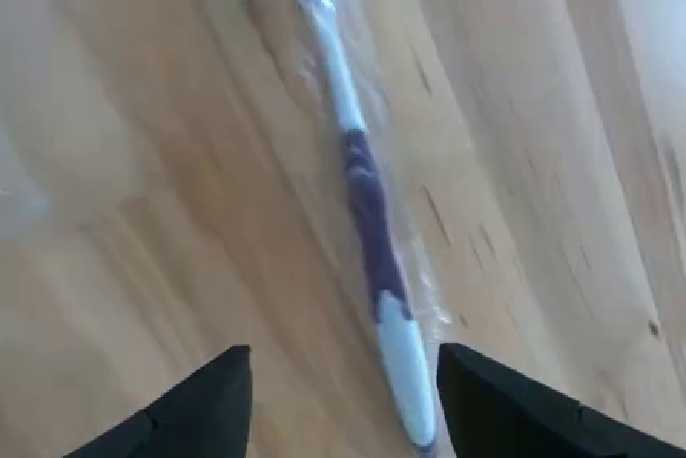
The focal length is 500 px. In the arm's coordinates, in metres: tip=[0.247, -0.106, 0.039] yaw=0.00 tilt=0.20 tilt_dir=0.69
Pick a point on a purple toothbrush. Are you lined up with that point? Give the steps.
Purple toothbrush: pixel (382, 246)
Going straight down, the gripper lands at: (312, 294)
Offset right in the image ≈ 0.023 m
Offset up in the image ≈ 0.016 m
Image right, in the arm's axes = (cos(yaw), sin(yaw)) = (cos(0.00), sin(0.00)) = (1.000, 0.000)
Image up, in the arm's axes = (-sin(yaw), cos(yaw)) = (0.000, 1.000)
Move = offset right * image right + offset up * image up = 0.023 * (1.000, 0.000) + 0.016 * (0.000, 1.000) = (0.023, 0.016) m
New position = tip + move = (0.247, -0.106) + (0.023, 0.016) = (0.270, -0.090) m
Length of the move = sqrt(0.023^2 + 0.016^2) = 0.028 m
Lined up (within 0.02 m)? 0.028 >= 0.02, so no
